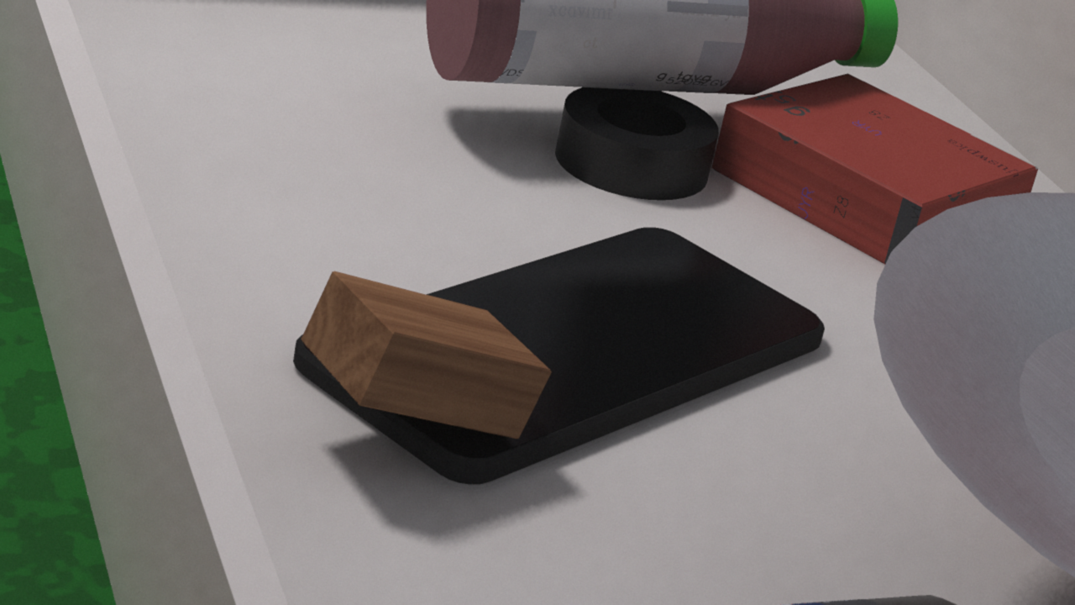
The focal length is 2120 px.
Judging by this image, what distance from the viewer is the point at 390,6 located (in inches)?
33.56

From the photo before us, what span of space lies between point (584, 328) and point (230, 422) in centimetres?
11.6

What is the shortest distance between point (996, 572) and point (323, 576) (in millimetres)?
181

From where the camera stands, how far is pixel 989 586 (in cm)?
55.7

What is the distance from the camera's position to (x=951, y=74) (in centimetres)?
87.6

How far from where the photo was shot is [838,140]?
739 mm

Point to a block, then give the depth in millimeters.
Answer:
(424, 356), 533 millimeters

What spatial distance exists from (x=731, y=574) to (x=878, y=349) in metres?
0.146

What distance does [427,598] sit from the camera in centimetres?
51.0

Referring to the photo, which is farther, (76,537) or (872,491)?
(872,491)

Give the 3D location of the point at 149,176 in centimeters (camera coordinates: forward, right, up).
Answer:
(68.2, -12.5, 4.0)

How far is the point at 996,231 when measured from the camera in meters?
0.558

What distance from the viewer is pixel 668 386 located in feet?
1.983

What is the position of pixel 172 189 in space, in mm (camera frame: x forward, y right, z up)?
(677, -116, 36)

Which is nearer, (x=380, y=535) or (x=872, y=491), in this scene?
(x=380, y=535)

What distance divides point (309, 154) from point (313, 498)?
0.675 ft

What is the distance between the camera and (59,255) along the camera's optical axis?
56.9 centimetres

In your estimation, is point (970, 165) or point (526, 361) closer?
point (526, 361)
